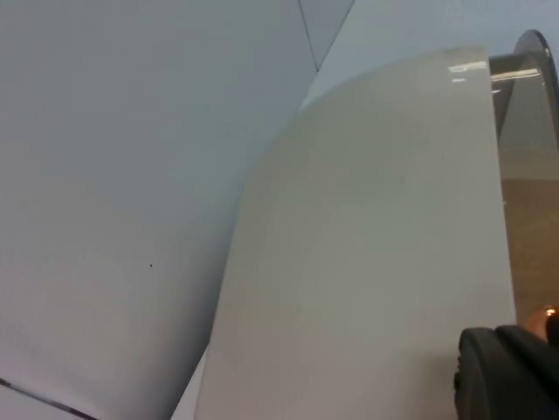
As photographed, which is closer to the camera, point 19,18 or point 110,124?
point 19,18

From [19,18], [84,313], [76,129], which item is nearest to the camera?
[19,18]

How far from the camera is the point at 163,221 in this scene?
1.341 feet

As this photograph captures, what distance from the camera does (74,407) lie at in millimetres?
379

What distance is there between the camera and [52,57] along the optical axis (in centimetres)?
29.1

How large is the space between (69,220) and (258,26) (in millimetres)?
242

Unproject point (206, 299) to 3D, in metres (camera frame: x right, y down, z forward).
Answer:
(-0.070, 0.073, 0.491)

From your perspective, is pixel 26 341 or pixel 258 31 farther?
pixel 258 31

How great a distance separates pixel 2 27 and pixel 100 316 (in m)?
0.195

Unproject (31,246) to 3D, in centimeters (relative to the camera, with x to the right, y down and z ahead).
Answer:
(-14.3, 1.5, 30.6)

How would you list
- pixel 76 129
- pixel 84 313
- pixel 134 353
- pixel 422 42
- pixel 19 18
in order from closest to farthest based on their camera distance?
pixel 19 18
pixel 76 129
pixel 84 313
pixel 134 353
pixel 422 42

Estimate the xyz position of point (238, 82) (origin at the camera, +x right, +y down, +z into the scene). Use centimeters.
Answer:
(-3.8, -11.6, 45.7)

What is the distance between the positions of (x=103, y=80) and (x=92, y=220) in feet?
0.286

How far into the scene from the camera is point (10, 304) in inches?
11.94

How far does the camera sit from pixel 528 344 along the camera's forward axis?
107 mm

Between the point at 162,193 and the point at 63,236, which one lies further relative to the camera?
the point at 162,193

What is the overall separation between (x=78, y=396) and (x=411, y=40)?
46.5 centimetres

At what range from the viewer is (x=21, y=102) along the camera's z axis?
0.280 meters

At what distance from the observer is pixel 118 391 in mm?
415

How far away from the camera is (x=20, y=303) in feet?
1.013

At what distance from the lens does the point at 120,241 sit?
1.216ft

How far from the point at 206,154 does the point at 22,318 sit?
0.621 ft

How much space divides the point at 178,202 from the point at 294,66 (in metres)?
0.207
